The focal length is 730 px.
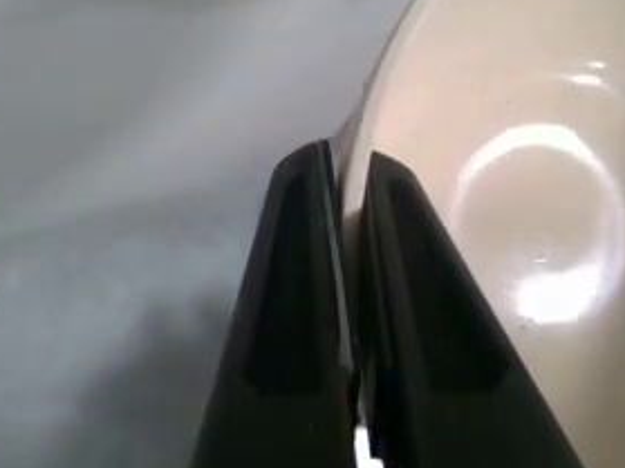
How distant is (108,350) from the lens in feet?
2.380

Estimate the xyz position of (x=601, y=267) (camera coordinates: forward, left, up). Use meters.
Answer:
(0.182, -0.071, -0.008)

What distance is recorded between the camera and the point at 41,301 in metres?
0.714

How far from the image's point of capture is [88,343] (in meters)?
0.722

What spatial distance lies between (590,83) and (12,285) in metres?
0.649

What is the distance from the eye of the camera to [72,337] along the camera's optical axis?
71.7cm

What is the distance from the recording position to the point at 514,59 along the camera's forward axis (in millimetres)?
161

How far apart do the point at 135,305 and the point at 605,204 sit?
0.617 meters

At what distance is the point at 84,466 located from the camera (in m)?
0.701

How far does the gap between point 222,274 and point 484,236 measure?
0.613 meters

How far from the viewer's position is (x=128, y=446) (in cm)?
71.6

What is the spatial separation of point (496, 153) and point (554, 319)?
0.139ft

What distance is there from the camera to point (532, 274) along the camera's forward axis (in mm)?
178

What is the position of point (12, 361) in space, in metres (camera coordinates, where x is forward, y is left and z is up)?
(0.698, 0.288, -0.122)

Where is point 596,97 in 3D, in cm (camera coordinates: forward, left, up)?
(17.5, -6.7, 3.3)

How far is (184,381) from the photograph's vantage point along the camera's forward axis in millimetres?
742

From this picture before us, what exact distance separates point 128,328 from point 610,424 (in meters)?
0.619
